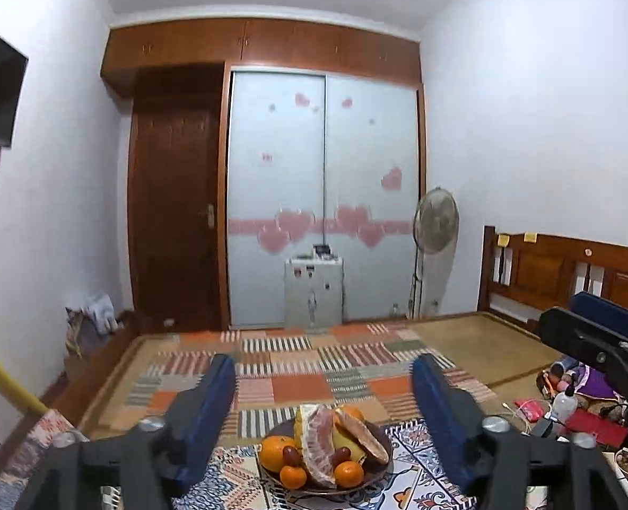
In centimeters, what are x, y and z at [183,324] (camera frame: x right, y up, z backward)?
(-115.8, -59.8, -268.4)

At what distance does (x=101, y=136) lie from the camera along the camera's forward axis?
2.079 meters

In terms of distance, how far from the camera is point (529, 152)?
4.545 feet

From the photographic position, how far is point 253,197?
225.4cm

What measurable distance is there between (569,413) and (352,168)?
6.917 ft

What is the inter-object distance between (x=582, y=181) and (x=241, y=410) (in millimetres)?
1632

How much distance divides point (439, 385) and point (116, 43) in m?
2.905

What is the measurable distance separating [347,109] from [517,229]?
4.933 ft

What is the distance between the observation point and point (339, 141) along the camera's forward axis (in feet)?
7.602

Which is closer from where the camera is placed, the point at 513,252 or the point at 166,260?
the point at 513,252

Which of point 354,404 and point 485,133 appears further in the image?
point 485,133

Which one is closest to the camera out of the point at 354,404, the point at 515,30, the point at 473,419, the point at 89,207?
the point at 473,419

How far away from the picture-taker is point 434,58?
2143mm

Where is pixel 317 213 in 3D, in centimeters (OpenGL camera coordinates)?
(2.4, 29.7, -234.5)

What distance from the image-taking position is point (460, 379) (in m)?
0.998

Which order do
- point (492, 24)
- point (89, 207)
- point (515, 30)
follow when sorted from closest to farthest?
point (515, 30)
point (492, 24)
point (89, 207)

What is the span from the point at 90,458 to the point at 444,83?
8.663 ft

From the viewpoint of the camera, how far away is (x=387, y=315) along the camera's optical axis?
2503mm

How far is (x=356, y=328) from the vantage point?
5.118ft

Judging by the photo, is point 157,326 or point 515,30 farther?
point 157,326

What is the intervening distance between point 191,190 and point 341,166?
1320 mm

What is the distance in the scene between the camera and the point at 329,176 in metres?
2.330

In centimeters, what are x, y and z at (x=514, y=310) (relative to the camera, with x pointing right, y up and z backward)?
(109.4, -29.0, -152.5)
